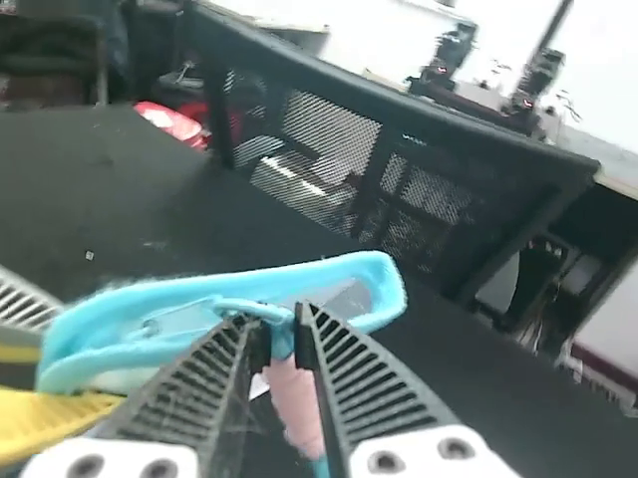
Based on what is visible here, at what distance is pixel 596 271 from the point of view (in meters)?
1.258

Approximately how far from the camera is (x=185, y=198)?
1.727ft

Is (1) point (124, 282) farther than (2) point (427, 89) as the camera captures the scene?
No

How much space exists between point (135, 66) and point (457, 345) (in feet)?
5.760

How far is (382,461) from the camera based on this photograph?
7.9 cm

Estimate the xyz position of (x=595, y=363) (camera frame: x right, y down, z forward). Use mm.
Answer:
(860, 398, 1380)

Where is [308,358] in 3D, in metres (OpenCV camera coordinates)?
(-0.001, 0.033, 0.118)

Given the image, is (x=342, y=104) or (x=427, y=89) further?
(x=427, y=89)

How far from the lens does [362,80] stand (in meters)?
0.474

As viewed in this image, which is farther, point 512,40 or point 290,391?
point 512,40

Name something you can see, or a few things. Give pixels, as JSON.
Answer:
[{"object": "pouch", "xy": [330, 283]}]

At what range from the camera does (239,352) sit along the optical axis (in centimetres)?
10.3

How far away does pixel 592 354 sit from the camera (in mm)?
1376

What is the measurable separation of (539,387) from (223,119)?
0.476 meters

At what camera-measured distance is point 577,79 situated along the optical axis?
1.435 meters

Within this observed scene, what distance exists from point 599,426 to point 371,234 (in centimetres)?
29.9

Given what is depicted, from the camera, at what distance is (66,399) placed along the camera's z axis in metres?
0.141

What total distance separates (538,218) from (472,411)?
0.668 ft
